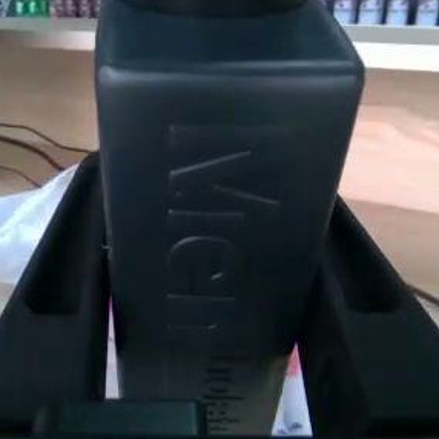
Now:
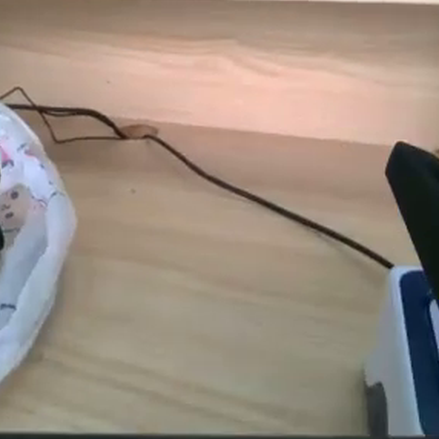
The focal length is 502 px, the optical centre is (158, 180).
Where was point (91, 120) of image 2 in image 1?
hidden
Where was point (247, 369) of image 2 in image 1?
out of view
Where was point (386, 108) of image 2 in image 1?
out of view
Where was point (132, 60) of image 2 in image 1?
hidden
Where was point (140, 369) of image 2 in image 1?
out of view
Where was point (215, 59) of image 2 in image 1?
[384, 129]
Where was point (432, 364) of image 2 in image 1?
out of view
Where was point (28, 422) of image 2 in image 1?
out of view
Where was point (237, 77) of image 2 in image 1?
[408, 150]
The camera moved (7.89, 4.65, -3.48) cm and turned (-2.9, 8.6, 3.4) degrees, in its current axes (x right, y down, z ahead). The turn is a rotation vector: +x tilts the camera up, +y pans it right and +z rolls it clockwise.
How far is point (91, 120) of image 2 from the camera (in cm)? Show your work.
Match in image 1: hidden, so can't triangulate
Depth by eye ≈ 60.0 cm
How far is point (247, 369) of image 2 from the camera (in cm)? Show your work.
Match in image 1: out of view, so can't triangulate
Depth by eye ≈ 26.4 cm
